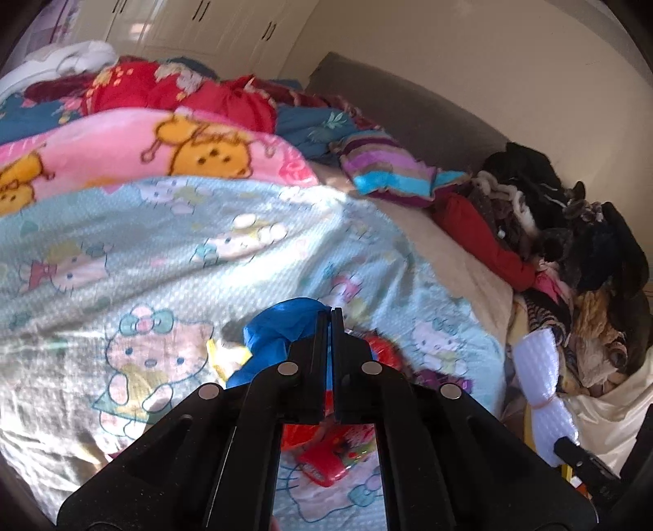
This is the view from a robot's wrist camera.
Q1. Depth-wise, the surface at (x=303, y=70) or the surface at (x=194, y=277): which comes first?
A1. surface at (x=194, y=277)

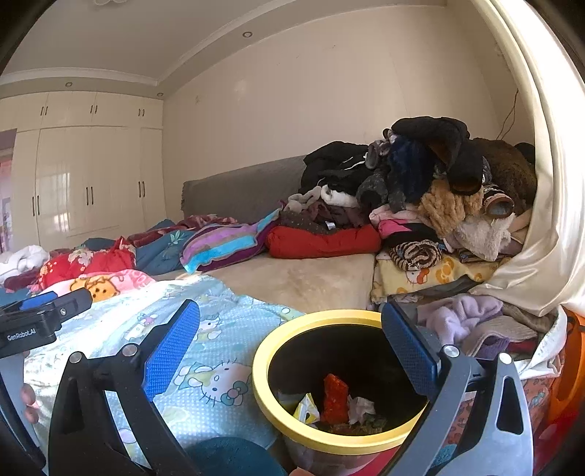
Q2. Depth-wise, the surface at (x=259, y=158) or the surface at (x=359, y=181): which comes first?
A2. surface at (x=359, y=181)

